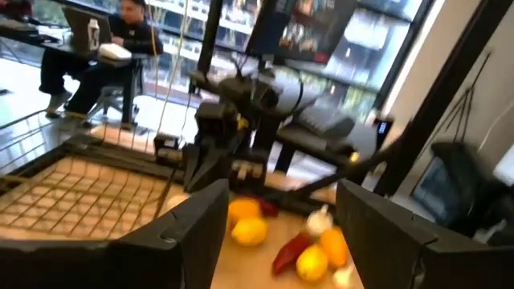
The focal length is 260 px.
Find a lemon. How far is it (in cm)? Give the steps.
Location: (250, 229)
Opposite edges: (232, 232), (267, 232)
Span in the image = 267 − 232 = 35 px
Real span ≈ 6.3 cm
Distance = focal length × real span / span in the image = 260 × 6.3 / 35 = 46.8 cm
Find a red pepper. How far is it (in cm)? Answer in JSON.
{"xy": [300, 242], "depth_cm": 47.7}
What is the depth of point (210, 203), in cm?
8.0
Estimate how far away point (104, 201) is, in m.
0.49
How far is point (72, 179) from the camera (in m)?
0.52
